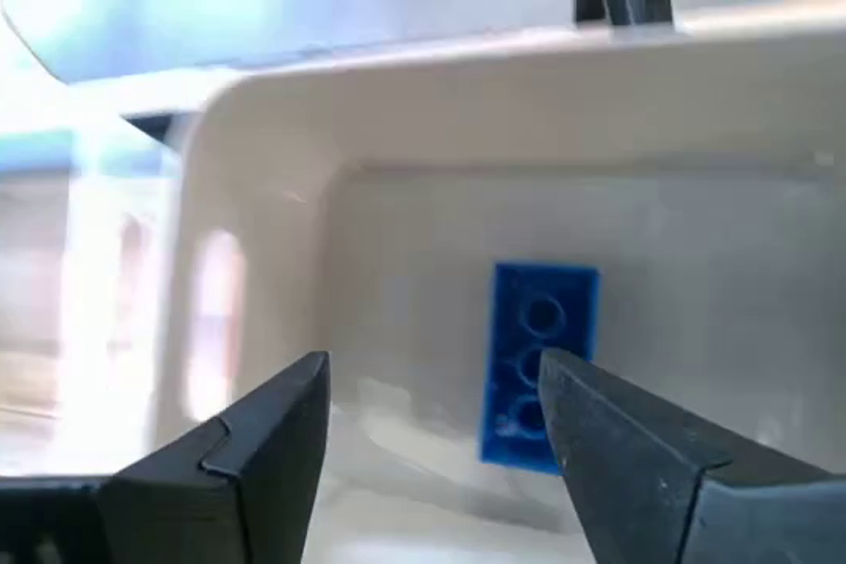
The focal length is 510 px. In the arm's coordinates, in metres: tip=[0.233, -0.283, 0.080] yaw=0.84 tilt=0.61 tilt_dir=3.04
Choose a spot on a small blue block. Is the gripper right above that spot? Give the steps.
Small blue block: at (544, 292)
Where the gripper would land: (495, 362)
Error right in the image ≈ 0.016 m
Error up in the image ≈ 0.022 m
Image right, in the arm's axes = (cos(yaw), sin(yaw)) = (cos(0.84), sin(0.84)) = (0.667, 0.745)
Image up, in the arm's axes = (-sin(yaw), cos(yaw)) = (-0.745, 0.667)
Move = error right × image right + error up × image up = 0.016 × (0.667, 0.745) + 0.022 × (-0.745, 0.667) = (-0.006, 0.027) m
New position = tip + move = (0.233, -0.283) + (-0.006, 0.027) = (0.227, -0.256) m
Distance to move = √((-0.006)² + 0.027²) = 0.028 m
Lined up (within 0.02 m)? 0.028 ≥ 0.02, so no
